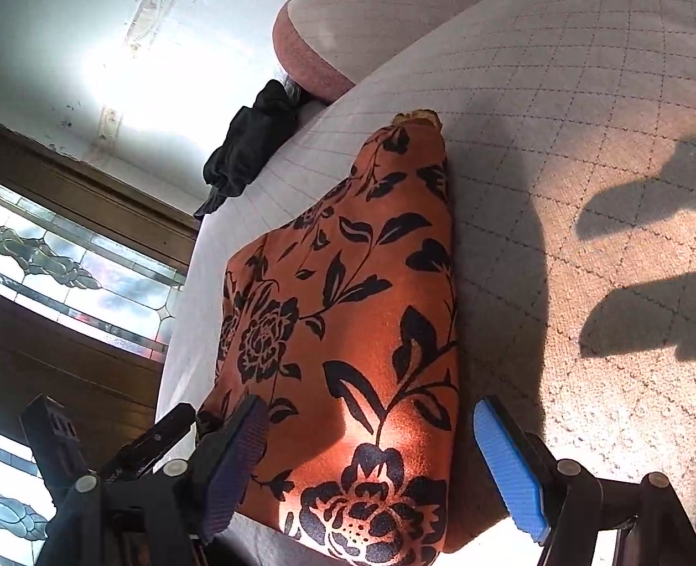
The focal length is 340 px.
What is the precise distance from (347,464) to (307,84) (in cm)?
66.9

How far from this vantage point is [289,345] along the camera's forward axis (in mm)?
206

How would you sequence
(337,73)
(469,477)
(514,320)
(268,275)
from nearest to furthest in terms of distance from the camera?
(469,477)
(514,320)
(268,275)
(337,73)

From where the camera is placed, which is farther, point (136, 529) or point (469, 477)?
point (469, 477)

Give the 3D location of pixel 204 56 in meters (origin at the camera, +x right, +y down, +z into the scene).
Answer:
(-0.428, -0.672, 0.774)

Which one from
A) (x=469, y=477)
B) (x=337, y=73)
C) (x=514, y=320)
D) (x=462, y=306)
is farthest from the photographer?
(x=337, y=73)

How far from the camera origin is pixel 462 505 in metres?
0.129

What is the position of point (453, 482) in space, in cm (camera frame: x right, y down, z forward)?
(5.0, 9.5, 13.8)

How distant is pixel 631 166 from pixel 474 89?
0.593 feet

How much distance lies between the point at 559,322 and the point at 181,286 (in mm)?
1291

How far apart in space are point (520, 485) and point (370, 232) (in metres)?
0.151

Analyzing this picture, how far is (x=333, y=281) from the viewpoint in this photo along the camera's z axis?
20.1 cm

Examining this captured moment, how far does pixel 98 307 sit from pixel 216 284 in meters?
0.713

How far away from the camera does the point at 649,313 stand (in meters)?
0.100

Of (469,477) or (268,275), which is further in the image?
(268,275)

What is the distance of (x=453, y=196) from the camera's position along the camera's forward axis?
0.227 meters

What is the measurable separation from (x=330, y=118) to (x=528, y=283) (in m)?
0.471

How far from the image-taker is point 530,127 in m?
0.196

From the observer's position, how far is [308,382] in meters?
0.174

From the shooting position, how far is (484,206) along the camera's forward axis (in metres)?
0.201

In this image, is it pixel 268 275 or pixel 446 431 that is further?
pixel 268 275

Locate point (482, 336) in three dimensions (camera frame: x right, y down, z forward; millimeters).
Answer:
(70, 27, 165)

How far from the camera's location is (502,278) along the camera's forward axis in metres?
0.171
